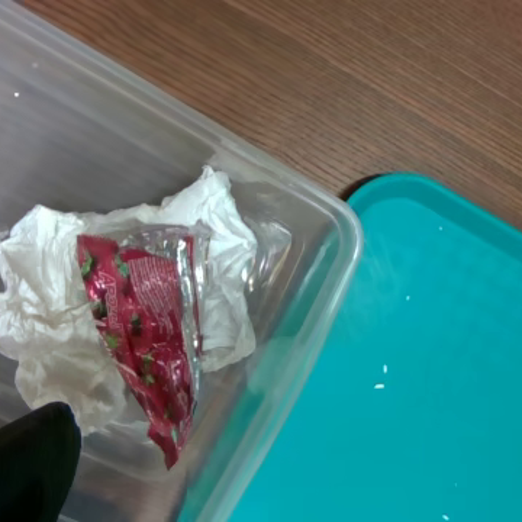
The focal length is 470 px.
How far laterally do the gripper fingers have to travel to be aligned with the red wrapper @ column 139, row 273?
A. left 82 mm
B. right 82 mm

A

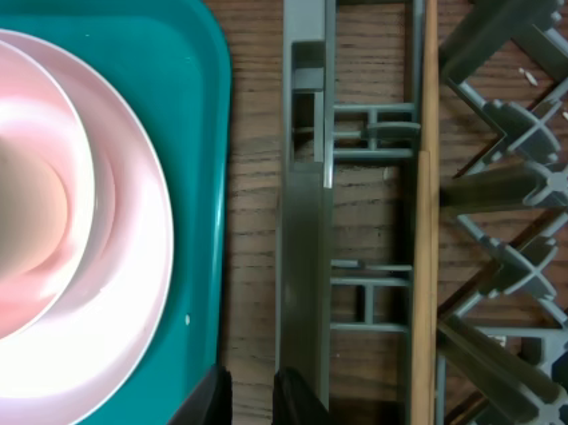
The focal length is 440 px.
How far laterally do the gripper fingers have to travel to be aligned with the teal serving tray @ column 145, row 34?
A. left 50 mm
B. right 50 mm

A

